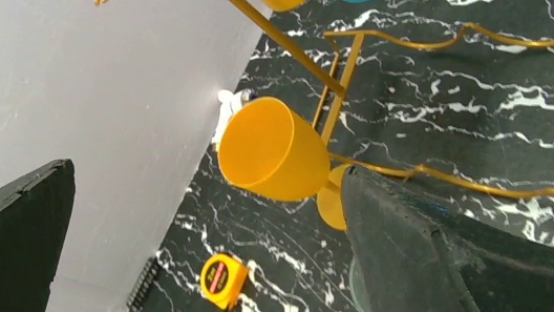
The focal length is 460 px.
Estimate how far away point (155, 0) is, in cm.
61.8
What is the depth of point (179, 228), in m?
0.668
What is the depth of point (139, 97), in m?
0.627
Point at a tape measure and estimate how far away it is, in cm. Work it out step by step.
Pixel: (222, 275)
Opposite edges: (211, 300), (233, 257)
Size in the image = √((233 - 211)² + (300 - 257)²) = 48 px
Actual size ≈ 5.7 cm
Depth = focal length · actual size / size in the image = 460 · 5.7 / 48 = 54.6 cm
